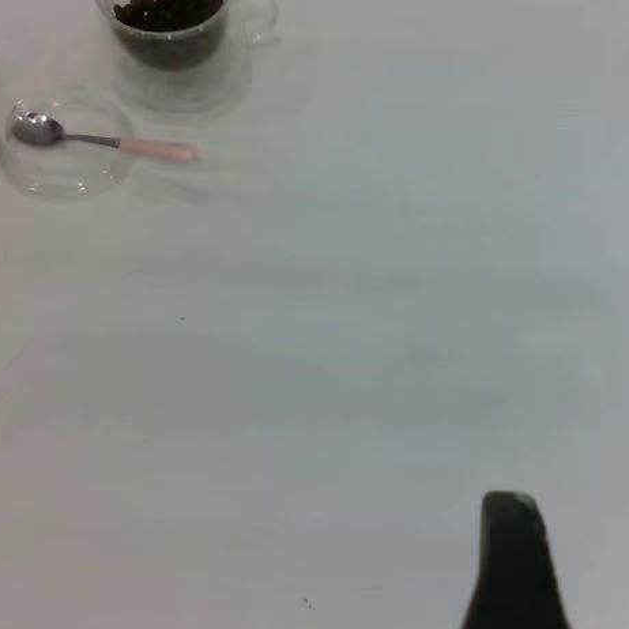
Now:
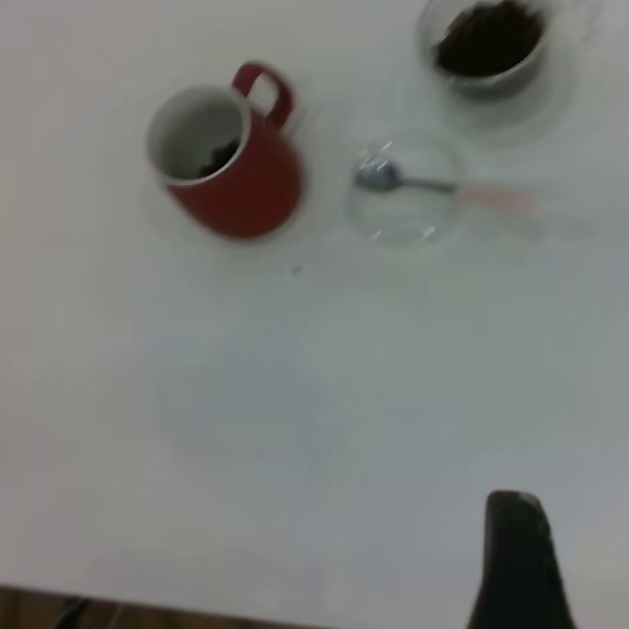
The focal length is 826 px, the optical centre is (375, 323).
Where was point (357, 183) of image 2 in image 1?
[12, 134]
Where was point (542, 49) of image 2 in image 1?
[220, 19]
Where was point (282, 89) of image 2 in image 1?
out of view
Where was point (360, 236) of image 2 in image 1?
[9, 183]
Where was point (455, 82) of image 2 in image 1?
[131, 34]
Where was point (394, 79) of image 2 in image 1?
[68, 46]
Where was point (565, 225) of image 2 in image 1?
[231, 194]
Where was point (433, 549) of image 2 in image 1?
[51, 504]
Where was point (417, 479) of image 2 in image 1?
[41, 431]
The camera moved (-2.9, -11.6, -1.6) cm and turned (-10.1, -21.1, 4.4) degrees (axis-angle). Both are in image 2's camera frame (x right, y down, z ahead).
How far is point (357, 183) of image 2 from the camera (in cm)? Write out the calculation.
In image 1: (12, 134)
Lens distortion: small
With the camera's turn undone = (12, 134) rotated by (10.1, 21.1, -4.4) degrees = (310, 13)
Shift in y = 13 - 183 = -170 px
Pixels from centre = 13 - 323 = -310 px
Depth = (focal length * move down - pixels from centre * move ahead) / shift = (826 * (-11.6) - (-310) * (-1.6)) / (-170) = (-9581.6 - 496) / (-170) = -10077.6 / (-170) = 59.3 cm
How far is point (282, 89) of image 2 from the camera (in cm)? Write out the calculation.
In image 1: out of view, so can't triangulate
Depth: about 61.0 cm
